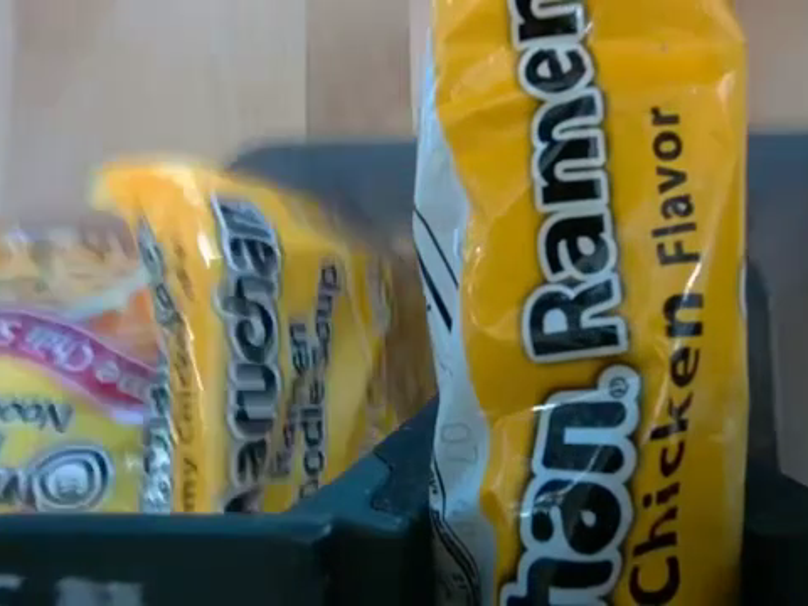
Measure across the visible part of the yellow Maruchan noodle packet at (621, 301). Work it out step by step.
Real span: about 3.8 cm
Opposite edges: (432, 303), (738, 301)
Apparent span = sqrt((738 - 432)^2 + (303 - 301)^2) = 306 px
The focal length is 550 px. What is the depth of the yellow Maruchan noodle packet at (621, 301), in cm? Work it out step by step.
Depth = focal length * real span / apparent span = 550 * 3.8 / 306 = 6.8 cm
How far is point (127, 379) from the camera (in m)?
0.176
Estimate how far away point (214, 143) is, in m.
0.241
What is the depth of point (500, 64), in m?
0.068
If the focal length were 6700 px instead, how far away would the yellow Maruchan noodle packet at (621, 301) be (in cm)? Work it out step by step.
Depth = focal length * real span / apparent span = 6700 * 3.8 / 306 = 83.2 cm
